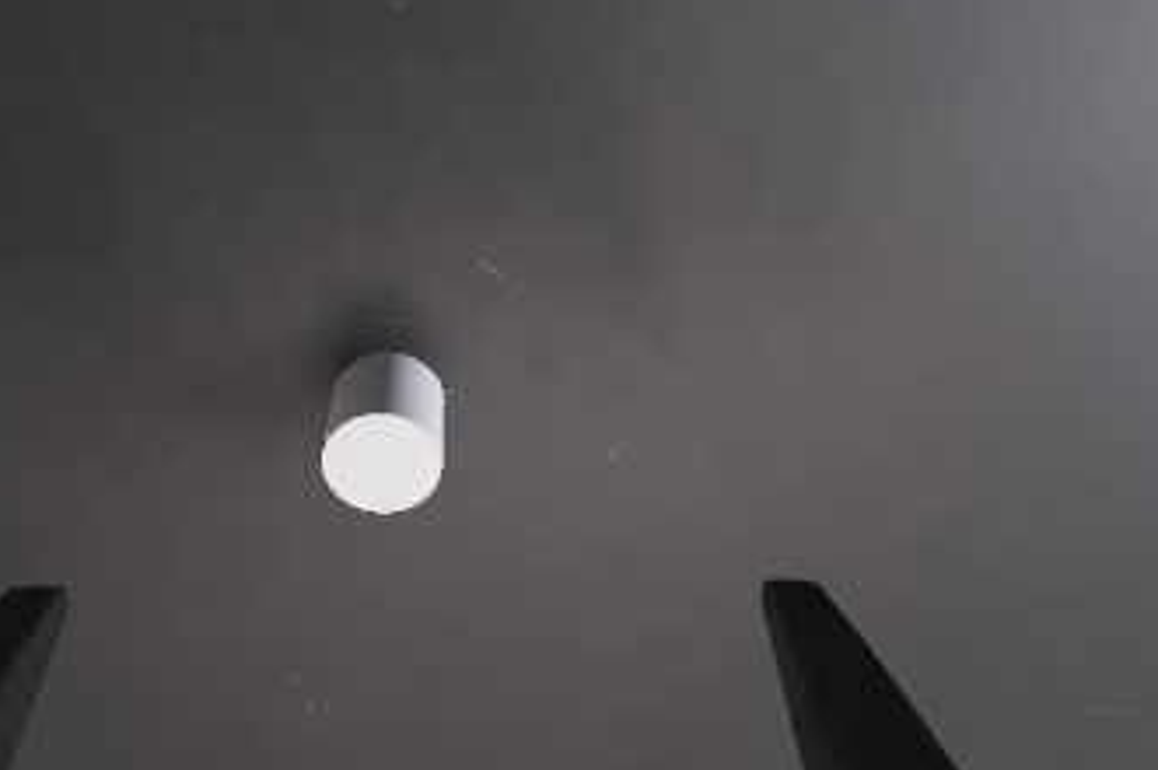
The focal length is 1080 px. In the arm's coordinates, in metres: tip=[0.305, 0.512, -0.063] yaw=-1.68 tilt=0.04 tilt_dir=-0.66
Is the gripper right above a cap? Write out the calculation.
Cap: at (386, 432)
Spot straight below the gripper: (421, 473)
Offset right in the image ≈ -0.006 m
Offset up in the image ≈ 0.007 m
Image right, in the arm's axes = (cos(yaw), sin(yaw)) = (cos(-1.68), sin(-1.68)) = (-0.109, -0.994)
Image up, in the arm's axes = (-sin(yaw), cos(yaw)) = (0.994, -0.109)
Move = offset right × image right + offset up × image up = -0.006 × (-0.109, -0.994) + 0.007 × (0.994, -0.109) = (0.008, 0.005) m
Target = tip + move = (0.305, 0.512) + (0.008, 0.005) = (0.313, 0.517) m
Distance to move = √(0.008² + 0.005²) = 0.009 m
Lined up (within 0.02 m)? 0.009 < 0.02, so yes
